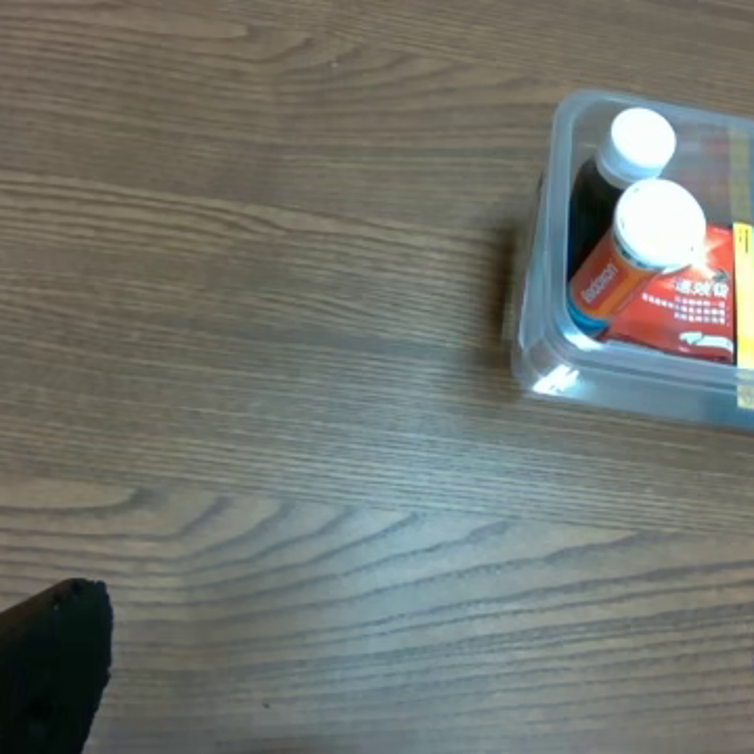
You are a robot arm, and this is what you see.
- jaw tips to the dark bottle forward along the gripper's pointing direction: 230 mm
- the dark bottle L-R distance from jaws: Right: 86 mm
